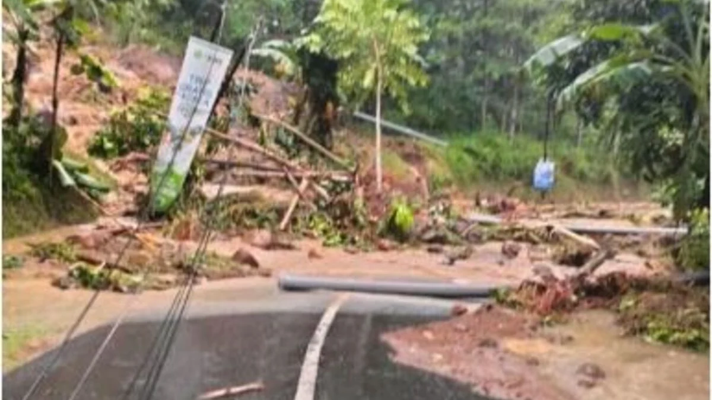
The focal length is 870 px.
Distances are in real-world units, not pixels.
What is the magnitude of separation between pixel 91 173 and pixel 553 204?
12300 mm

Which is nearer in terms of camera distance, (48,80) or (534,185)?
(48,80)

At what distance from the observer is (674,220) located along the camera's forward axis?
7.47 metres

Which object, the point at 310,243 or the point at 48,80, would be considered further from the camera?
the point at 48,80

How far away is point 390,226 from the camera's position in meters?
11.6

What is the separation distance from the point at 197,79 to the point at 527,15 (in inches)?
672

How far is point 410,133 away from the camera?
2239 cm

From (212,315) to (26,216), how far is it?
362 cm

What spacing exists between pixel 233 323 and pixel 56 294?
151 cm

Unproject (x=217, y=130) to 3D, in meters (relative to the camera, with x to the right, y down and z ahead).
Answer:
(-1.85, -0.93, 11.62)

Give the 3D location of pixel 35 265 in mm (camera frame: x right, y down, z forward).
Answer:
(-2734, 557, 7438)

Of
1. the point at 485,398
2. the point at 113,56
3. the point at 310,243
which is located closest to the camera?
the point at 485,398

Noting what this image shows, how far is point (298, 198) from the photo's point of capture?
11422 mm

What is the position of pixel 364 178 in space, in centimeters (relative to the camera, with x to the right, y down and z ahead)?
(11, -31, 1249)

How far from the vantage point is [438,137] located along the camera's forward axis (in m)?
23.9

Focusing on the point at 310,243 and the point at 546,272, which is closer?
the point at 546,272

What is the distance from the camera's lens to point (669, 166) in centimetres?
820

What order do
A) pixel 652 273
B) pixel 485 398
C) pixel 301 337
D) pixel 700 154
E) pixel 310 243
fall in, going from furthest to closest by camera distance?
pixel 310 243 → pixel 652 273 → pixel 700 154 → pixel 301 337 → pixel 485 398

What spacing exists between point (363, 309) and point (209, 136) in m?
5.32

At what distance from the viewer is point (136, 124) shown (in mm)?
12336

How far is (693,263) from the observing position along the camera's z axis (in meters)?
7.68

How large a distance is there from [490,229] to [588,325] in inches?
260

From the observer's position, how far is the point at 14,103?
9039 millimetres
